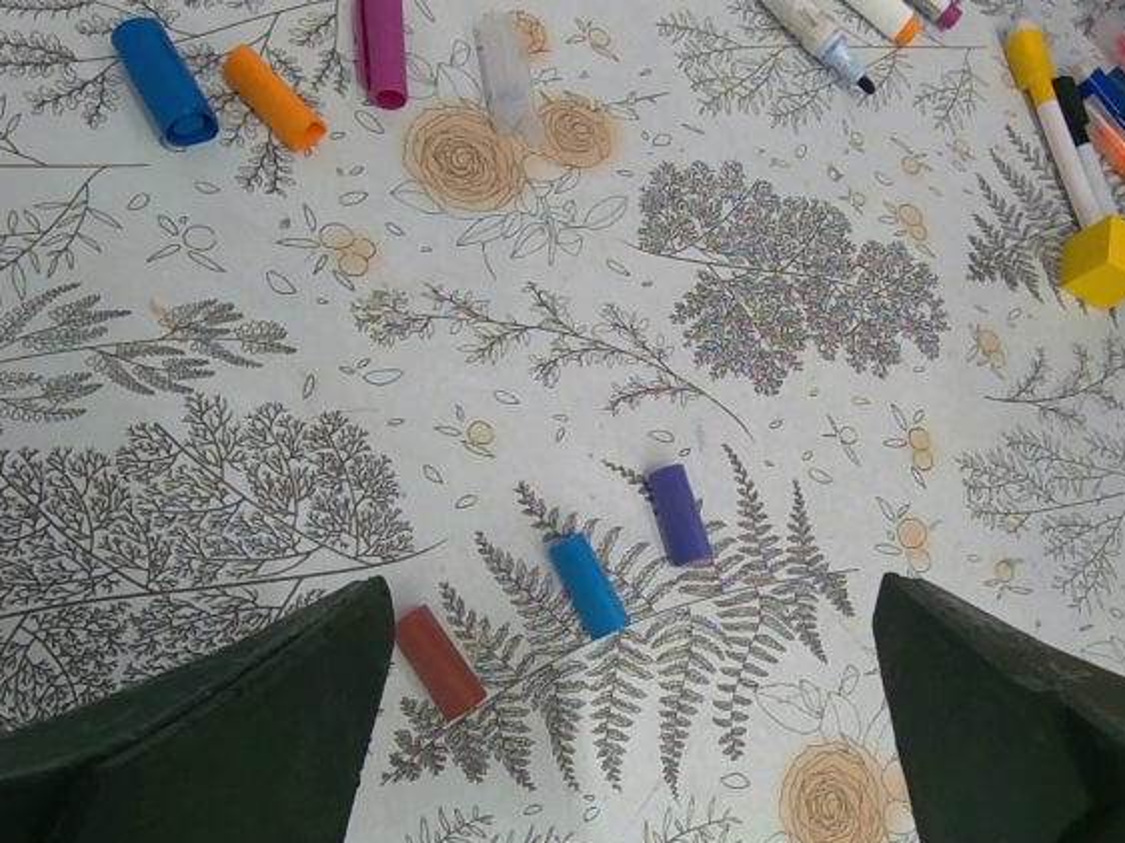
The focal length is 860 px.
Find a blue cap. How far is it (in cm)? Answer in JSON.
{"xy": [585, 579], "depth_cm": 24.9}
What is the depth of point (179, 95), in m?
0.234
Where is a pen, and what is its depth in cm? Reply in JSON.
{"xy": [1119, 155], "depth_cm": 39.9}
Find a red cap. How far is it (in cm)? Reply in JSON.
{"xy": [431, 651], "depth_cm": 23.0}
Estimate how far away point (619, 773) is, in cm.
24.7
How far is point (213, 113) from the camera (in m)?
0.240
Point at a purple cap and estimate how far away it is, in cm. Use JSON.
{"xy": [383, 51], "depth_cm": 26.5}
